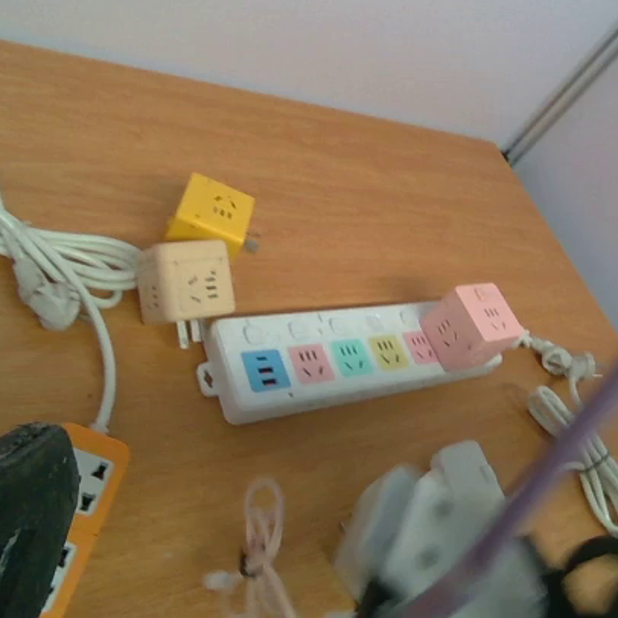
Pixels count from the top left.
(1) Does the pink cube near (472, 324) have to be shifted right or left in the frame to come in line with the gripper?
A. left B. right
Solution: A.
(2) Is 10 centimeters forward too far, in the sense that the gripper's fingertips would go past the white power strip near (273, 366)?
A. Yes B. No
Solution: B.
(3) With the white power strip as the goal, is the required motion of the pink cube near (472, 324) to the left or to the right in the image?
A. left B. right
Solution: A.
